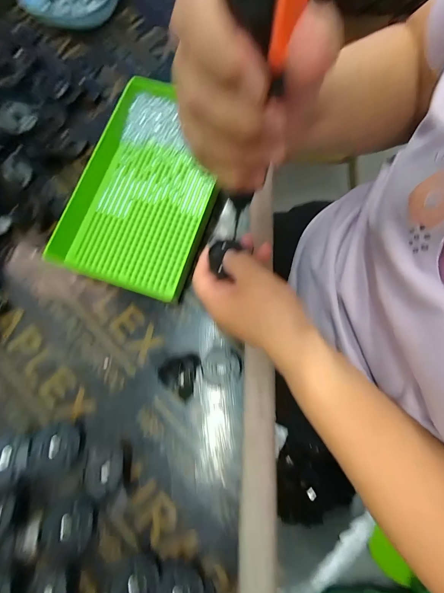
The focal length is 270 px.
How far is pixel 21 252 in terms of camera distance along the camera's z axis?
1.063ft

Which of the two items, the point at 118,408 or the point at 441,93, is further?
the point at 118,408

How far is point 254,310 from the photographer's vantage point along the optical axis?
0.22m

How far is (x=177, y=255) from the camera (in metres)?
0.30

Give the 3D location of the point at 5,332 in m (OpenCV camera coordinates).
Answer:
(-0.242, 0.041, 0.302)

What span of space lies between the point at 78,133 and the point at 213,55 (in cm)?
32.5

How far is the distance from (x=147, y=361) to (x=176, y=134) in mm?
277

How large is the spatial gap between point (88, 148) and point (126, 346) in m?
0.27

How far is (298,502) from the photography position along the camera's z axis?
0.62m

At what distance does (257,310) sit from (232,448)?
0.487 ft

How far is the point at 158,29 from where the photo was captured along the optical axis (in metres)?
0.40

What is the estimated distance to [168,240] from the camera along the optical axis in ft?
1.01

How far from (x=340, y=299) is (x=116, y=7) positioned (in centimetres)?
52.9

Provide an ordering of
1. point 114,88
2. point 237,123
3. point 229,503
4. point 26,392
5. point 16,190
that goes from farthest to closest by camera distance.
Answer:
point 114,88 > point 16,190 > point 26,392 > point 229,503 > point 237,123

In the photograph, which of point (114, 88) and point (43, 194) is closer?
point (43, 194)

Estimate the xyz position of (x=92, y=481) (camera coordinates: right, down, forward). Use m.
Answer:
(-0.121, 0.172, 0.251)

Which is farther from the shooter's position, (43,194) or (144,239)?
(43,194)

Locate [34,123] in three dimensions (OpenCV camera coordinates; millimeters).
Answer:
(-240, -222, 345)

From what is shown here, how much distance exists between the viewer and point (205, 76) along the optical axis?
0.12m

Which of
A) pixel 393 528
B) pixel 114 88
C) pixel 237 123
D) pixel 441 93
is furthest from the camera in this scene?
pixel 114 88

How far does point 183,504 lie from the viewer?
0.849ft

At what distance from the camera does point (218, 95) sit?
128mm

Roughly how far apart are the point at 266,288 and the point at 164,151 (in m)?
0.23
